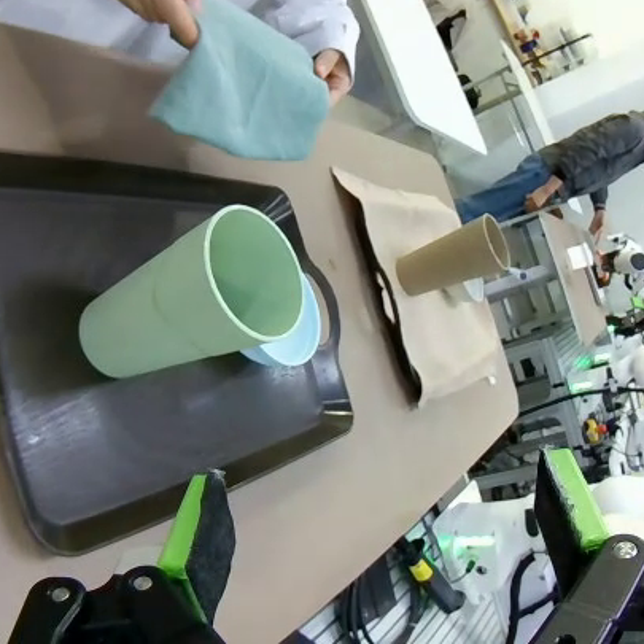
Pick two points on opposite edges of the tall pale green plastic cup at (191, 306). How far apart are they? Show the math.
Physical size: about 7.1 cm
Edges: (158, 255), (223, 353)
Size in pixels = sqrt((223 - 158)^2 + (353 - 255)^2) = 118 px
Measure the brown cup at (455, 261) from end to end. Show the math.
Physical size: about 17.3 cm
Edges: (403, 288), (502, 238)
Size in pixels = sqrt((502 - 403)^2 + (288 - 238)^2) = 111 px
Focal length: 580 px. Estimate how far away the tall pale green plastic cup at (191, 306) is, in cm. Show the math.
Depth = focal length * physical size / size in pixels = 580 * 7.1 / 118 = 34.9 cm
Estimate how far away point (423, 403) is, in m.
0.800
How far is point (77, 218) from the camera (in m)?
0.435
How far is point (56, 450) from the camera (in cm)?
35.4
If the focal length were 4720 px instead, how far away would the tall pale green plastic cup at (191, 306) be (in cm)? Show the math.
Depth = focal length * physical size / size in pixels = 4720 * 7.1 / 118 = 284.0 cm
